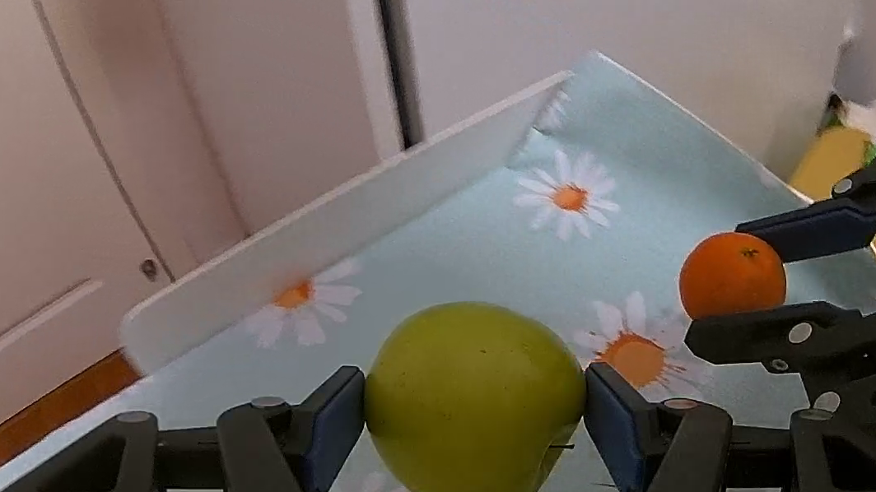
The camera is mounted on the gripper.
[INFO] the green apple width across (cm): 4.8
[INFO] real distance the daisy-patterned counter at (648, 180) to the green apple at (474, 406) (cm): 20.9
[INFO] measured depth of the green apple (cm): 12.5
